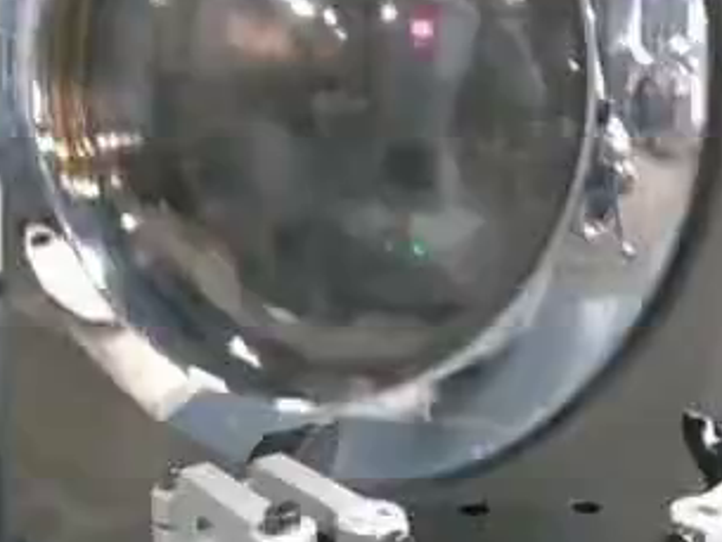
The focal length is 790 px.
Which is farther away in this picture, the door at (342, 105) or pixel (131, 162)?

Pixel (131, 162)

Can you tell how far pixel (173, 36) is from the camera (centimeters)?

64.1cm

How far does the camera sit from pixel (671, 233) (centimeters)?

46.7cm

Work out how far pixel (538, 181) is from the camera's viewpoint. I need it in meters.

0.522m

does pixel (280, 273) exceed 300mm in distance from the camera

Yes

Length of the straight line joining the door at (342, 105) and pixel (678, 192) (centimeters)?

25.4cm

